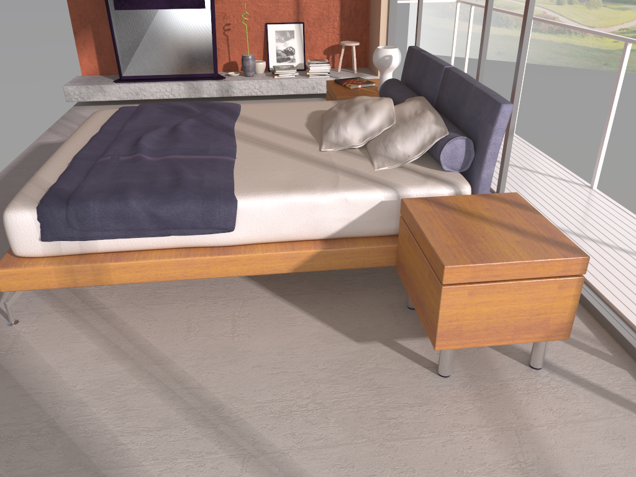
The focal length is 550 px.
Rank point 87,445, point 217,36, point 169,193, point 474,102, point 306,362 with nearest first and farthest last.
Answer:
1. point 87,445
2. point 306,362
3. point 169,193
4. point 474,102
5. point 217,36

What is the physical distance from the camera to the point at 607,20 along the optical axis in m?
19.3

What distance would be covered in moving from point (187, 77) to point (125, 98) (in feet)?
2.42

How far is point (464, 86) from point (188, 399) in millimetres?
2135

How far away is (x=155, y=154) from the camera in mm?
3012

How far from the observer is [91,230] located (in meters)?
2.50

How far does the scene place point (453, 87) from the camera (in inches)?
124

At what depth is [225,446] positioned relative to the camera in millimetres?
1985

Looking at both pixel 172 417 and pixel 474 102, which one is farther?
pixel 474 102

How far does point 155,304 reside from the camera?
279 centimetres

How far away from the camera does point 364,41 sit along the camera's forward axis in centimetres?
681

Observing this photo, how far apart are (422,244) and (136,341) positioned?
136 centimetres

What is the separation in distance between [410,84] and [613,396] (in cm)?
248

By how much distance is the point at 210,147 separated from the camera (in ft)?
10.3

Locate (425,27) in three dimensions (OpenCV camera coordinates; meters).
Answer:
(4.47, -8.78, 22.86)

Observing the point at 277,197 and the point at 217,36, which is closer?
the point at 277,197

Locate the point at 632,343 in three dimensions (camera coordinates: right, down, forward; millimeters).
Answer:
(1367, 457, 2393)

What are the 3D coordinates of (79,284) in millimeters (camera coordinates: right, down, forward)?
(-1119, 217, 2588)

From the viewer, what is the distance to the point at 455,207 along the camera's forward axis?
2.45 m

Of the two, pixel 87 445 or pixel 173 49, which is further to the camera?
pixel 173 49

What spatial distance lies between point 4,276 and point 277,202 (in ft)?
4.25

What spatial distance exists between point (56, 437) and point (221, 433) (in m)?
0.61

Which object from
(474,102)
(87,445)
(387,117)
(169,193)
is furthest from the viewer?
(387,117)
